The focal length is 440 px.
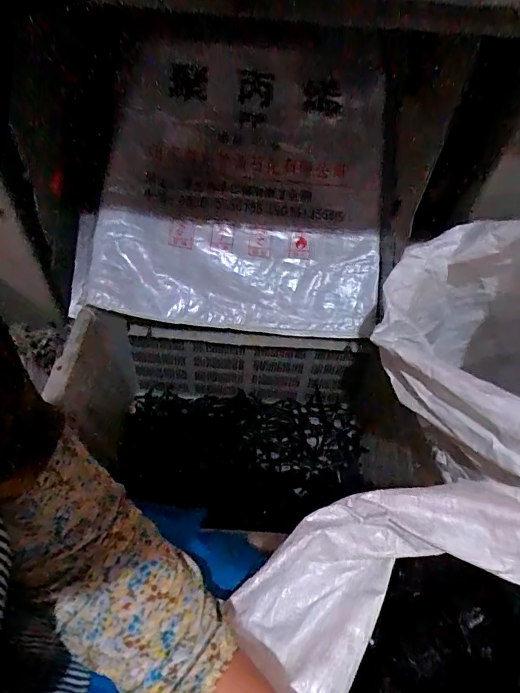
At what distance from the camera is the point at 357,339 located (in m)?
0.866

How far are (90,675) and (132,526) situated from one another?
15.3cm

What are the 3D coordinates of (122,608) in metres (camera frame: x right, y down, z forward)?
(-0.103, 0.197, 0.328)

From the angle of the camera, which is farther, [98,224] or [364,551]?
[98,224]

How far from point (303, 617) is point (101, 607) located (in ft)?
0.646

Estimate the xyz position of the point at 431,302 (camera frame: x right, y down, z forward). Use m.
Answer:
(0.274, -0.070, 0.699)

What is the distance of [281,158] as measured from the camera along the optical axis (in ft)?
2.954

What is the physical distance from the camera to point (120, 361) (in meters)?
0.959

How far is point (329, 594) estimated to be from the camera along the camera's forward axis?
0.427 meters

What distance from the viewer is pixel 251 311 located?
0.876m

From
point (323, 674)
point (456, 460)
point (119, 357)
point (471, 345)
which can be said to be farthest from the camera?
point (119, 357)

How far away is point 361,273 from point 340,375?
0.220m

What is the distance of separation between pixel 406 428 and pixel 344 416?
137 mm

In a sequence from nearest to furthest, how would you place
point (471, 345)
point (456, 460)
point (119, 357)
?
1. point (456, 460)
2. point (471, 345)
3. point (119, 357)

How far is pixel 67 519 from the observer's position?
0.319 metres

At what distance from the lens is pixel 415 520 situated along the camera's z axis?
0.418m

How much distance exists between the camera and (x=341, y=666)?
1.275 ft

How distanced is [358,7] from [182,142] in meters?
0.517

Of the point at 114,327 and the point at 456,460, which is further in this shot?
the point at 114,327

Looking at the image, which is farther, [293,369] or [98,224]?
[293,369]

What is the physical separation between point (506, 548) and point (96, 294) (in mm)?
736

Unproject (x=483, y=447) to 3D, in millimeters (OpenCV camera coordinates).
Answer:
(272, 123, 531)

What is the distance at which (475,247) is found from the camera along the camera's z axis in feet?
2.071
